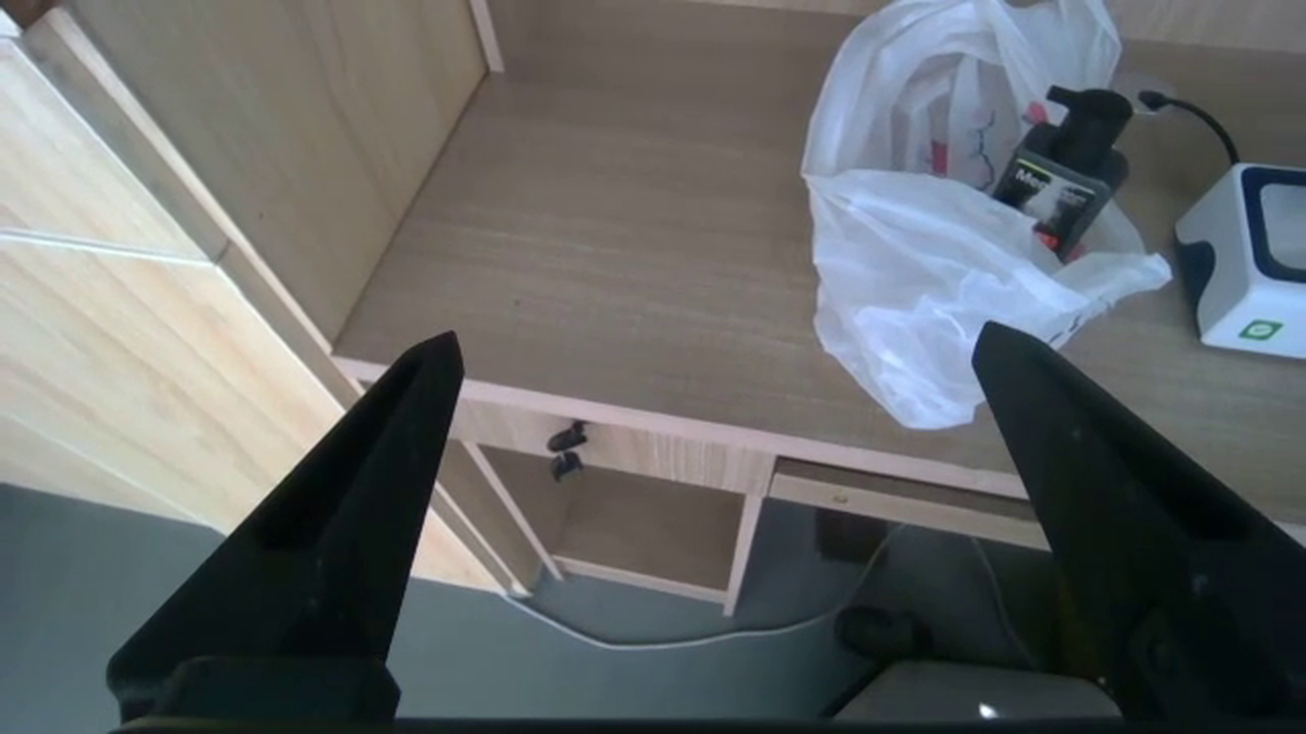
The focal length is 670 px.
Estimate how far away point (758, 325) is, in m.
0.474
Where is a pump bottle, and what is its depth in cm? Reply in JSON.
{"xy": [1062, 174], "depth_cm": 41.2}
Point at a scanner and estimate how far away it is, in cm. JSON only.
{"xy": [1253, 255], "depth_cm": 42.4}
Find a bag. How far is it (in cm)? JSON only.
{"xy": [960, 304], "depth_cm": 37.6}
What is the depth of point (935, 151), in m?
0.552
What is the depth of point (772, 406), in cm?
44.0
